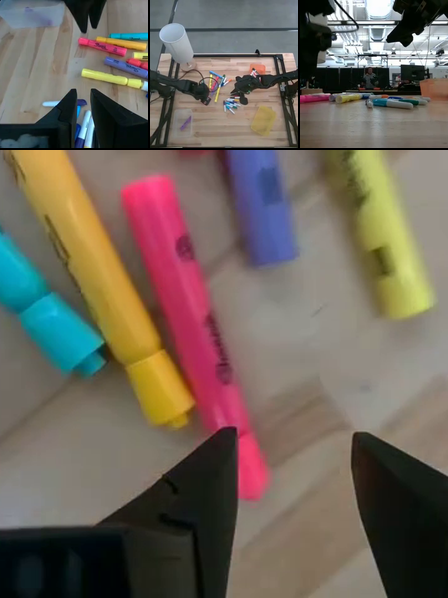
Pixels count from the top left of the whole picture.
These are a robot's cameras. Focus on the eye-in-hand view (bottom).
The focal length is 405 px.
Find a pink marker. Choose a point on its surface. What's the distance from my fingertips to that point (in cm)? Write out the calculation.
Where the fingertips would meet: pixel (301, 448), depth ≈ 11.0 cm
Pink marker: pixel (188, 312), depth ≈ 13.7 cm
Forward = object depth - fingertip depth = 13.7 - 11.0 = 2.7 cm
Right of the fingertips ≈ -3.6 cm
Down from the fingertips ≈ -4.1 cm
Total distance = √(forward² + right² + down²) = √(2.7² + (-3.6)² + (-4.1)²) = 6.1 cm
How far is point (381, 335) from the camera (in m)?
0.174
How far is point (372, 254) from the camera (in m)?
0.155
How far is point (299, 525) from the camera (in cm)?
18.0
